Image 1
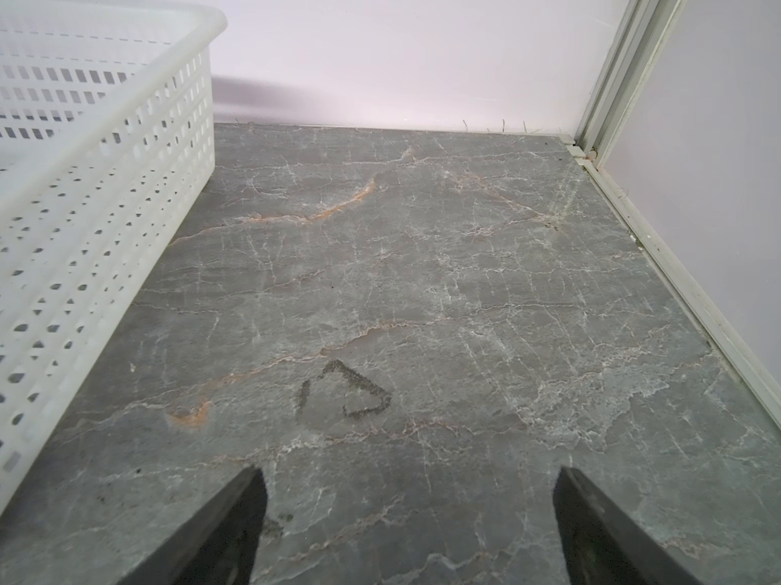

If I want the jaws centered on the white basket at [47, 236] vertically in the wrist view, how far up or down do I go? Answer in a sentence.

Move 0.044 meters up.

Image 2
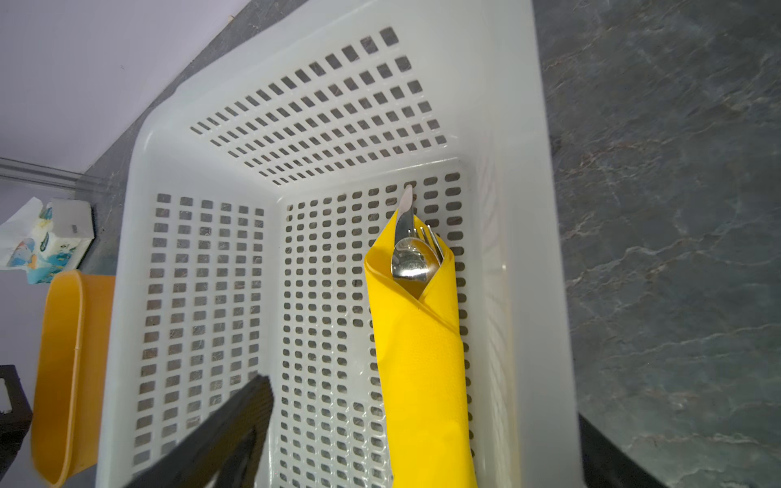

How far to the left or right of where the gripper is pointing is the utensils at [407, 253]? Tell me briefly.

For the utensils at [407, 253]: 0.010 meters to the right.

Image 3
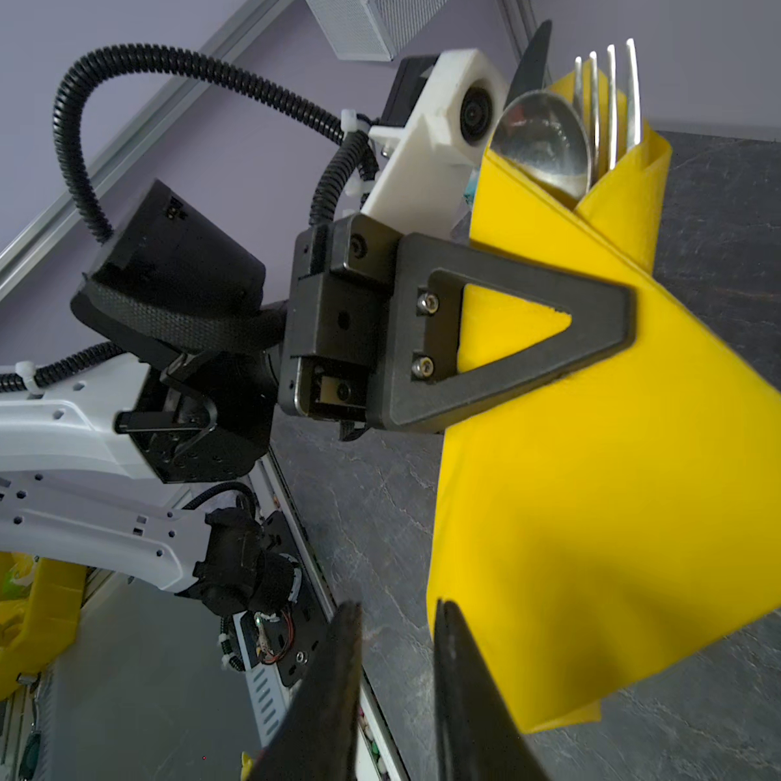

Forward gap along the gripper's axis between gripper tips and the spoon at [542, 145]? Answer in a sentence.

The spoon at [542, 145] is 0.090 meters ahead.

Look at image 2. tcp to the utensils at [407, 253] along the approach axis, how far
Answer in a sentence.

The utensils at [407, 253] are 0.092 meters ahead.

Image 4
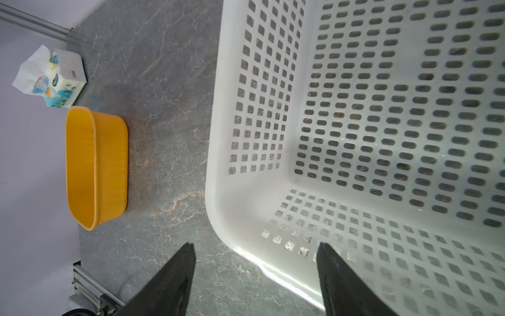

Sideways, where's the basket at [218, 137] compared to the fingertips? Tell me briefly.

0.027 meters to the left or so.

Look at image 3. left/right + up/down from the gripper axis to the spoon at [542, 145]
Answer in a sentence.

0.048 meters to the right and 0.086 meters up should do it.

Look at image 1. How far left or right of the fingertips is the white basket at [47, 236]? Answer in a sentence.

It comes to 0.146 meters to the left.

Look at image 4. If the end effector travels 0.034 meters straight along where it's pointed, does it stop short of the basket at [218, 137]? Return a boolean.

true

